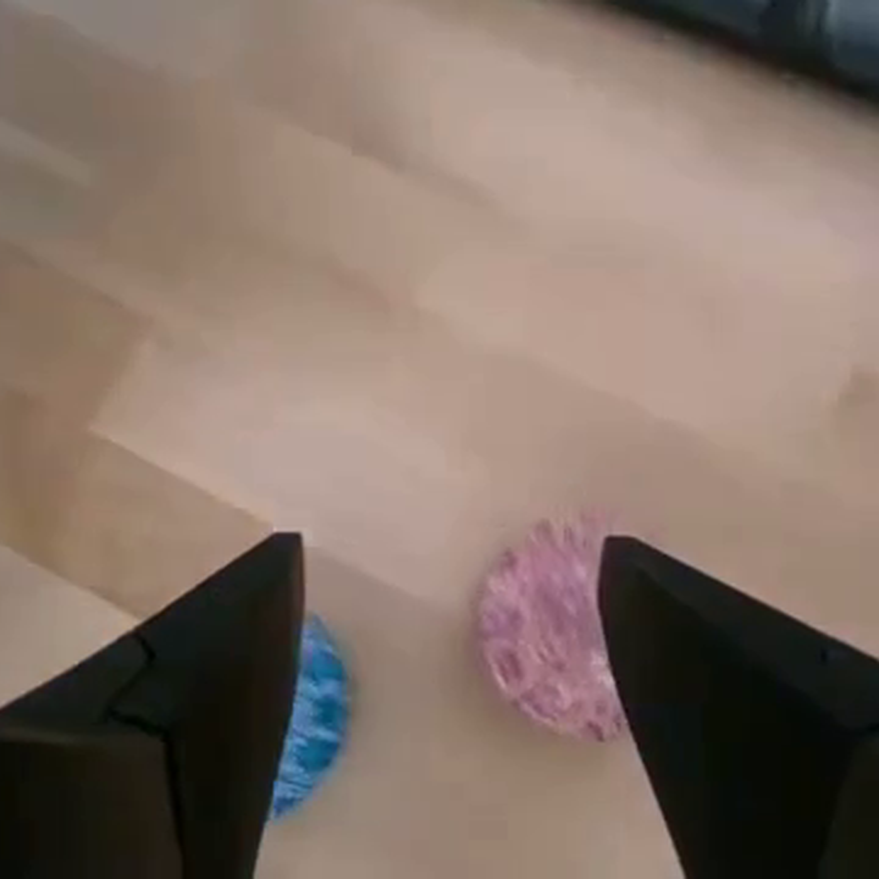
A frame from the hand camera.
**Question:** Reading the image from right to left, which do you come to first, the blue disc at pixel (x=318, y=709) or the pink disc at pixel (x=550, y=628)?
**Answer:** the pink disc

**Question:** After swapping the positions of the pink disc at pixel (x=550, y=628) and the blue disc at pixel (x=318, y=709) in an editor, which side of the pink disc at pixel (x=550, y=628) is the blue disc at pixel (x=318, y=709) on, left or right?
**Answer:** right

